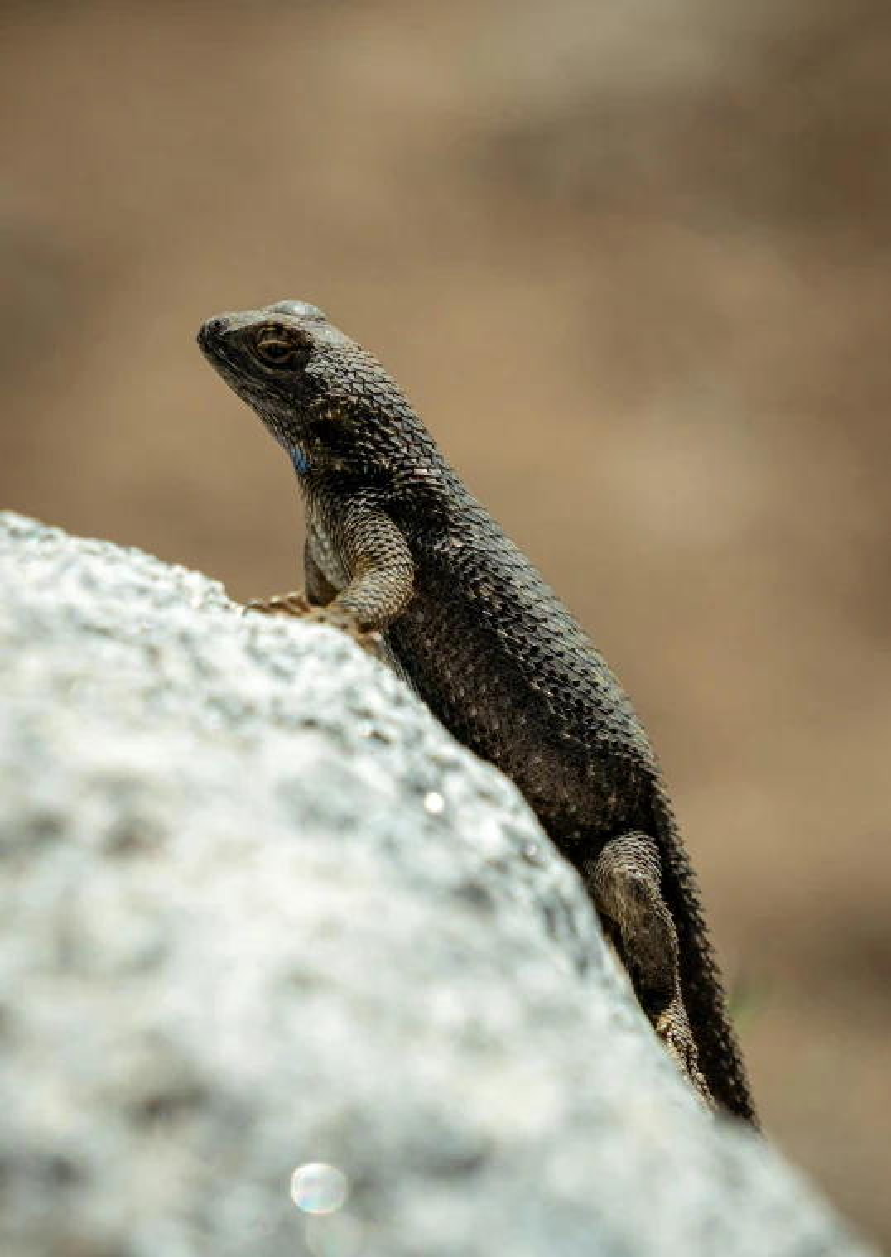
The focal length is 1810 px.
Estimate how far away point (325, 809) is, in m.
0.118
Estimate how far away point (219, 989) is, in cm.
10.5
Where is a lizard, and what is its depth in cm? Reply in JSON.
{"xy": [484, 653], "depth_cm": 16.5}
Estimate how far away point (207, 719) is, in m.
0.123
